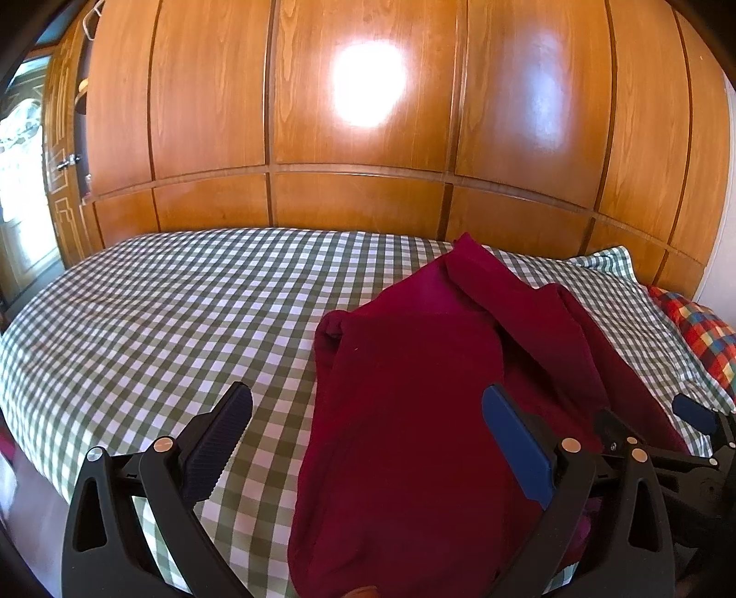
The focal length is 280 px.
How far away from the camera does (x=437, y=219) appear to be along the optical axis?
22.56 inches

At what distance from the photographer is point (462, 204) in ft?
1.799

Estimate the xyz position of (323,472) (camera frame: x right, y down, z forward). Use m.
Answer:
(-0.028, 0.106, 0.162)

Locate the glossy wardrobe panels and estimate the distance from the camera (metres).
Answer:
[359,92], 0.431 metres

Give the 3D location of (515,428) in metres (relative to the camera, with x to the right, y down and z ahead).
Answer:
(0.050, 0.040, 0.081)

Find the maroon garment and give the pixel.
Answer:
(414, 414)

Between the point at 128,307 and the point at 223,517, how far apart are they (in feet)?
1.176

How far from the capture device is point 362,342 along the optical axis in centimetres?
26.4

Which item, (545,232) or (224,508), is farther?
(545,232)

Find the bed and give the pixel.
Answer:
(161,313)

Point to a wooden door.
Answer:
[55, 175]

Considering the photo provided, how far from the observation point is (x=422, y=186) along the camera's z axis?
1.759 ft

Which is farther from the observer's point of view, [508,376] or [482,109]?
[482,109]

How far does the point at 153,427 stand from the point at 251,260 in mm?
322

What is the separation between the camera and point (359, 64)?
394mm

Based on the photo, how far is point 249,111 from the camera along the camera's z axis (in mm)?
457

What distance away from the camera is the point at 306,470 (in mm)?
161

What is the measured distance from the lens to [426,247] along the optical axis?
53.0cm

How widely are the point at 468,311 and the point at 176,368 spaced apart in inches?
13.11

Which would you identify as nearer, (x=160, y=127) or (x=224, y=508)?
(x=224, y=508)

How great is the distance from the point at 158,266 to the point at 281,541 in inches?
19.91
